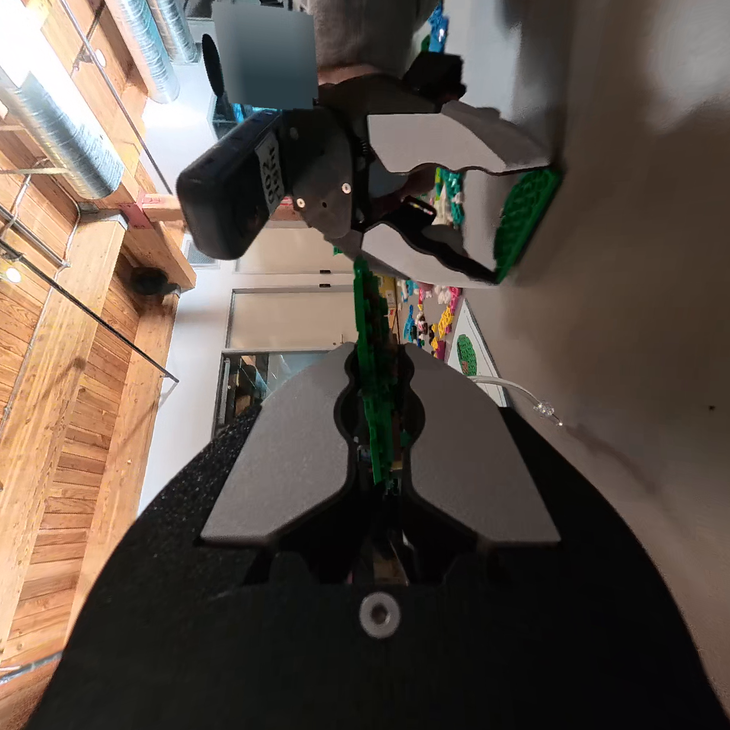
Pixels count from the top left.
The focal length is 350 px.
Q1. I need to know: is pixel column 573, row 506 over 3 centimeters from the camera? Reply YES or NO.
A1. YES

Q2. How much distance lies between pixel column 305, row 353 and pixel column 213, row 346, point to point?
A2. approx. 115.1 centimeters

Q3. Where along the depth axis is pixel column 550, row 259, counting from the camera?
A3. approx. 16.8 centimeters

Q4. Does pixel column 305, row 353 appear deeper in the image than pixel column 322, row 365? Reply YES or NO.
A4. YES

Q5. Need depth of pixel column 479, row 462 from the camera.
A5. approx. 7.7 centimeters

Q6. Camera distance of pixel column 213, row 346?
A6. approx. 448.9 centimeters

